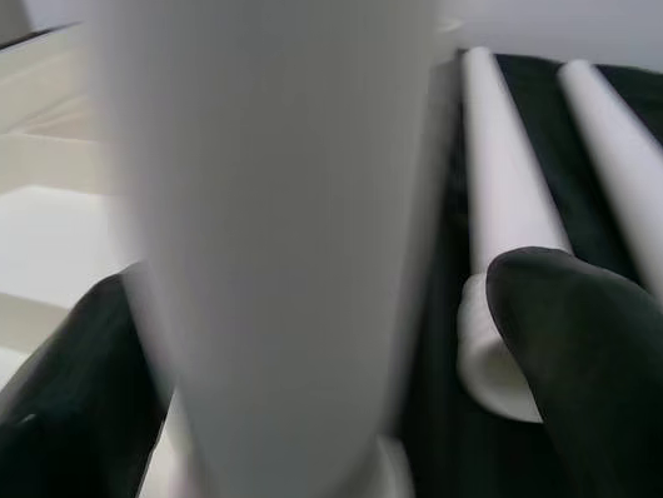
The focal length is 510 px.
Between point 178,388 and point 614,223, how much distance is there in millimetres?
255

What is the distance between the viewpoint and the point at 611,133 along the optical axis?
1.012 feet

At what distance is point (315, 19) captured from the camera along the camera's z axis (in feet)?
0.16

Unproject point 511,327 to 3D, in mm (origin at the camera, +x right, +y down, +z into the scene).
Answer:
(31, 14, 90)

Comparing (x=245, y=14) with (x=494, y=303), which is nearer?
(x=245, y=14)

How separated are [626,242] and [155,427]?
0.799ft

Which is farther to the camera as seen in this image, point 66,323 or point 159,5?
point 66,323

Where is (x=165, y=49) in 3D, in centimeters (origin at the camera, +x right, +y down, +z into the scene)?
(-1.6, -1.9, 4.6)

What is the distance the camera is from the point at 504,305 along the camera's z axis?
90mm

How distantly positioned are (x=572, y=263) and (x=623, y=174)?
0.22 m

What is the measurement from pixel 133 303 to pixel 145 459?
0.02 m

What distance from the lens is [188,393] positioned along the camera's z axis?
0.07 m

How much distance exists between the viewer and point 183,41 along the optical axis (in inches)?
1.78

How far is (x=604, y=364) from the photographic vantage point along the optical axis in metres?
0.07

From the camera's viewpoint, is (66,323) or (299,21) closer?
(299,21)

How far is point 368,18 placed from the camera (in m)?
0.06

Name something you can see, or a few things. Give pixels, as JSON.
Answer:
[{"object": "tube", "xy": [272, 184]}]

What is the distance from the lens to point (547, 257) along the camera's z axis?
92 millimetres
